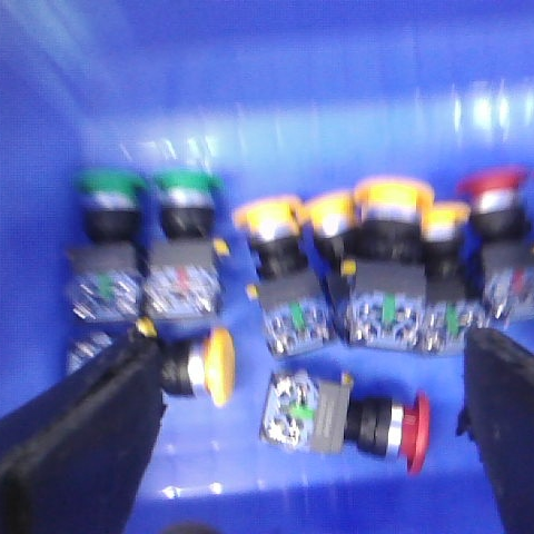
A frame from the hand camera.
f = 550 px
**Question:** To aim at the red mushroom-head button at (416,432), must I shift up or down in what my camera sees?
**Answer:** down

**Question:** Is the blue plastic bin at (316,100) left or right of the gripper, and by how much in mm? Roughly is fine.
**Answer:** right: 9 millimetres

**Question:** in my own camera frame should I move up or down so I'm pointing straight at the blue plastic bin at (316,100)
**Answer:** up

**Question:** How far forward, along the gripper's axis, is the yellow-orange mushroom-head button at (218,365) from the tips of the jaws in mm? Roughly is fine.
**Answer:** approx. 128 millimetres

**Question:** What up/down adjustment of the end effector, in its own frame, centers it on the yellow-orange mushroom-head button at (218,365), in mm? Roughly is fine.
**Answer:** down: 74 millimetres

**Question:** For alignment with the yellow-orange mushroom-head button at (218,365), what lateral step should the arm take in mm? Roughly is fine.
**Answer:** left: 39 millimetres

